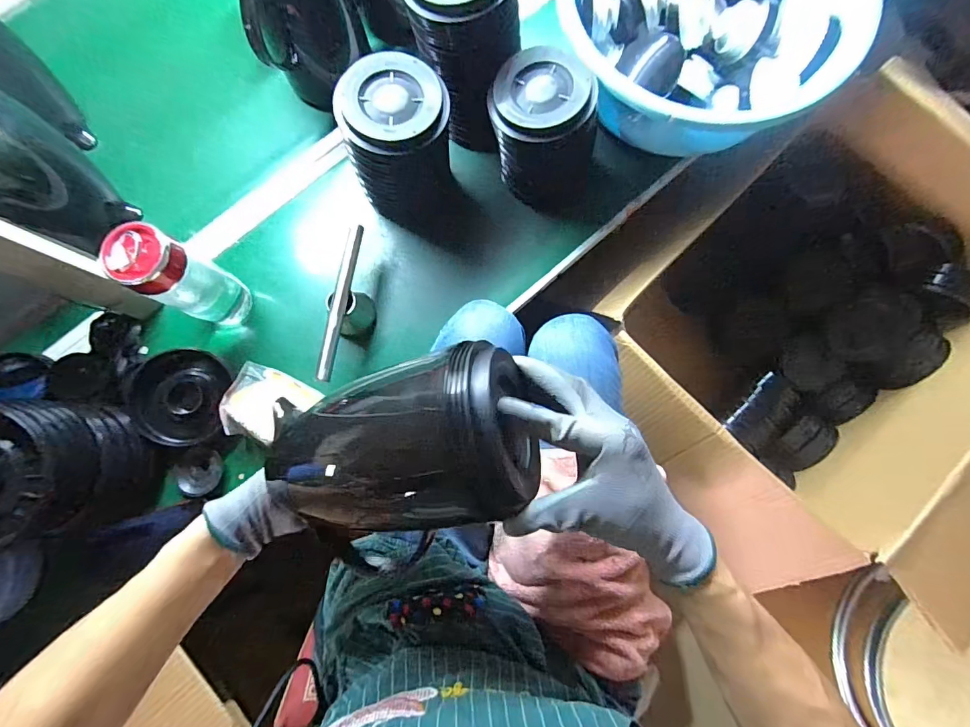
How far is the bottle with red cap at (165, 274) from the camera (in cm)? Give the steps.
Opposite edges: (104, 237), (245, 320)
Physical size ~ 19.4 cm
Size in pixels = sqrt((245 - 104)**2 + (320 - 237)**2) = 164 px
Focal length ~ 440 px
Distance from the camera = focal length * physical size / size in pixels = 440 * 19.4 / 164 = 52.0 cm
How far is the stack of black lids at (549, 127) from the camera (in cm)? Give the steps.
Opposite edges: (544, 45), (544, 210)
Physical size ~ 21.1 cm
Size in pixels = 210 - 45 = 165 px
Distance from the camera = focal length * physical size / size in pixels = 440 * 21.1 / 165 = 56.3 cm
